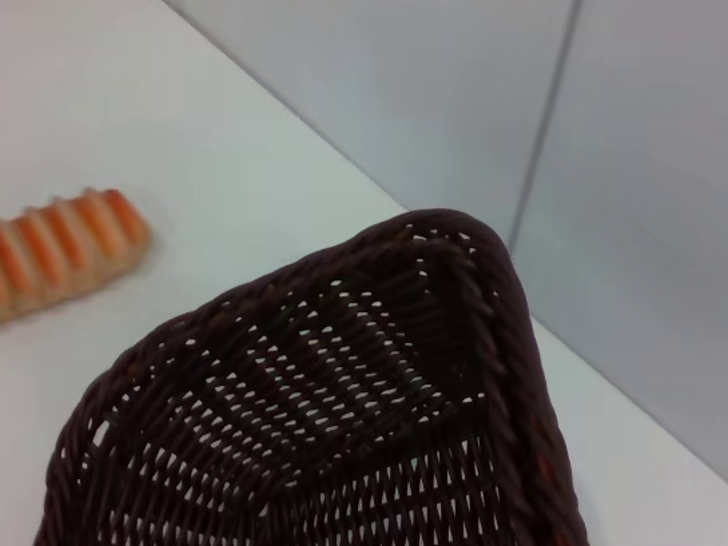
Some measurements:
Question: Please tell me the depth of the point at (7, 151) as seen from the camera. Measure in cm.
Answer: 57.0

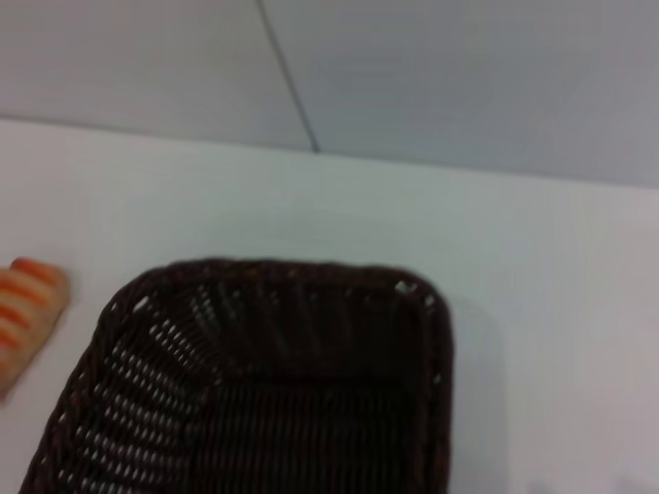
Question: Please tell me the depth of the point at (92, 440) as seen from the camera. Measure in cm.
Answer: 34.7

